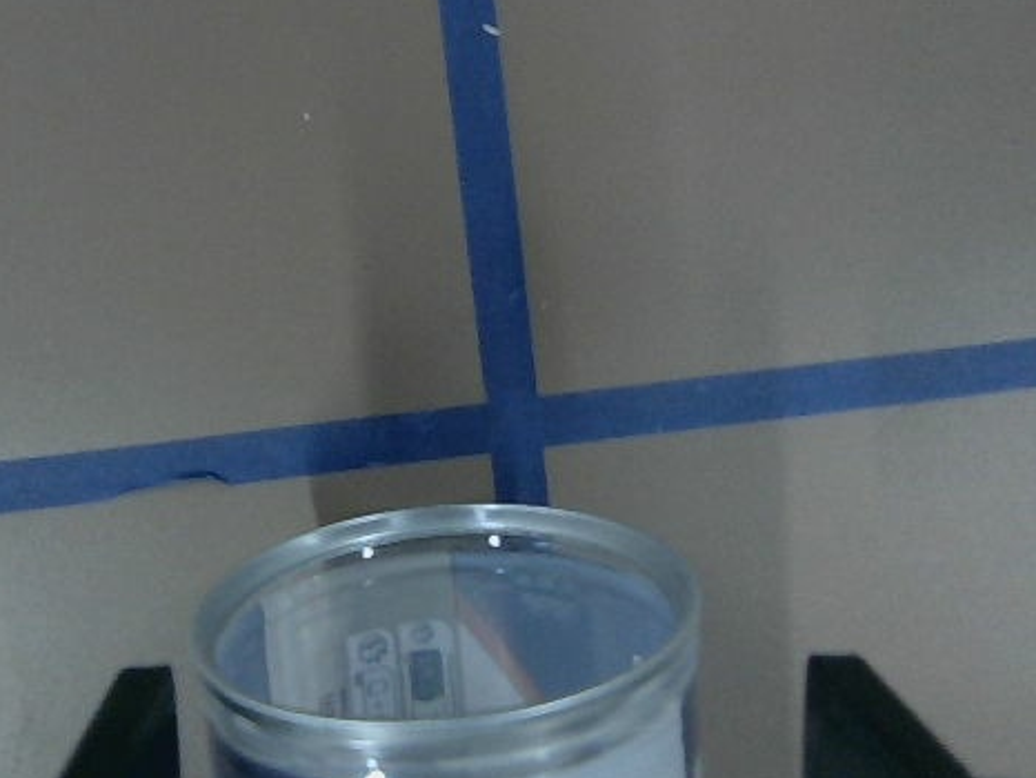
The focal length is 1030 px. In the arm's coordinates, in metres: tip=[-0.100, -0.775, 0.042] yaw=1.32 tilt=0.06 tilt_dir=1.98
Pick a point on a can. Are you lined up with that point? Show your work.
Can: at (450, 674)
Spot straight below the gripper: (483, 684)
Offset right in the picture ≈ -0.003 m
Offset up in the picture ≈ -0.014 m
Picture right, in the arm's axes = (cos(yaw), sin(yaw)) = (cos(1.32), sin(1.32)) = (0.248, 0.969)
Picture up, in the arm's axes = (-sin(yaw), cos(yaw)) = (-0.969, 0.248)
Move = offset right · picture right + offset up · picture up = -0.003 · (0.248, 0.969) + (-0.014) · (-0.969, 0.248) = (0.013, -0.006) m
Target = tip + move = (-0.100, -0.775) + (0.013, -0.006) = (-0.087, -0.781) m
Length of the move = √(0.013² + (-0.006)²) = 0.014 m
Lined up (within 0.02 m)? 0.014 < 0.02, so yes
